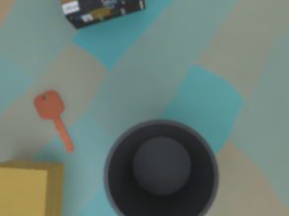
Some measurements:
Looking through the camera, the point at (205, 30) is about three hundred eighty-two millimetres away.
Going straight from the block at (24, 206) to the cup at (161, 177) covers one hundred twelve millimetres.
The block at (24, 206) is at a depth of three hundred twenty-nine millimetres.
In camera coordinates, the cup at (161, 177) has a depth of three hundred seventy-seven millimetres.
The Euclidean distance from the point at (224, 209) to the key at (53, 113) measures one hundred sixty-four millimetres.
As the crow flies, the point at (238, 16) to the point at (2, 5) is two hundred millimetres.
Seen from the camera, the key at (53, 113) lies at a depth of three hundred eighty-three millimetres.
